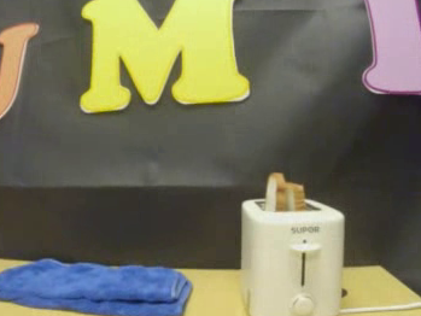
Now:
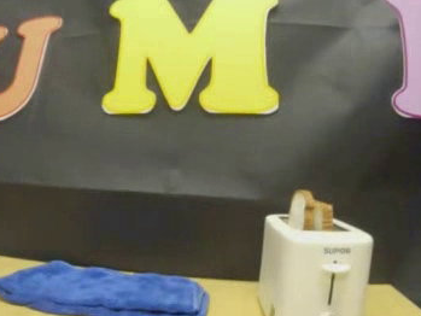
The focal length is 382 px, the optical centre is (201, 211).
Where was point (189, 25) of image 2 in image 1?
[158, 21]
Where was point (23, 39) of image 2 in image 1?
[3, 47]
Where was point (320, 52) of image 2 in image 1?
[288, 36]
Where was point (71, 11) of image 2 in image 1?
[47, 16]
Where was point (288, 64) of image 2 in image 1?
[257, 50]
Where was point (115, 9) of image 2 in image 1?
[86, 10]
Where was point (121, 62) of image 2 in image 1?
[95, 61]
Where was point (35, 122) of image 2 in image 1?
[19, 126]
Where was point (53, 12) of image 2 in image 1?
[30, 19]
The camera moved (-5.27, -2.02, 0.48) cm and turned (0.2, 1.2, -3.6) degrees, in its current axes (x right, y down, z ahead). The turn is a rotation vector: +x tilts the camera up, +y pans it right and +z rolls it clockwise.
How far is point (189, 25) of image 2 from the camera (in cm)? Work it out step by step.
In image 1: (158, 21)
Lens distortion: too large to triangulate
Depth ≈ 69.8 cm
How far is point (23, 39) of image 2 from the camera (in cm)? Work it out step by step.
In image 1: (3, 47)
Lens distortion: too large to triangulate
Depth ≈ 78.4 cm
